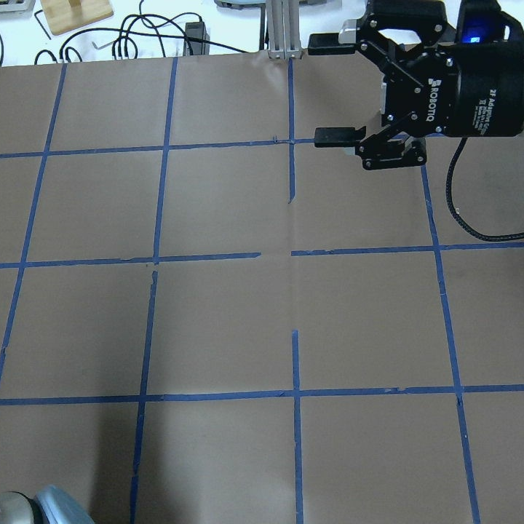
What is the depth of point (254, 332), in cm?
82.9
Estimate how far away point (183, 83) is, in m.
1.05
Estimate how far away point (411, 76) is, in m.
0.40
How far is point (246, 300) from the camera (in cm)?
85.5
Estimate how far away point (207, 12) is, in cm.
124.5
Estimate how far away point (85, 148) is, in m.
1.00
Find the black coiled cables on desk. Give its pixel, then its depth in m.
(188, 26), 1.213 m
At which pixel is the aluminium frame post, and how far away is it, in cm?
(283, 22), 98.8 cm
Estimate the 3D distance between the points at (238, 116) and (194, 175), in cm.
15.6
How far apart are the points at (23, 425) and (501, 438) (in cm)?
72.0
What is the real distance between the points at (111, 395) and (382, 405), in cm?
42.1
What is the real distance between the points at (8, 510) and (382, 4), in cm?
57.1
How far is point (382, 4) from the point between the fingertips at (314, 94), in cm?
9.5
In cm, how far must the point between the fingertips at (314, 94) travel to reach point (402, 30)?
9.8
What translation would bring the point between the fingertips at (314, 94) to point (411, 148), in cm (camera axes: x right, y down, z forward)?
9.2, 4.2, 2.5
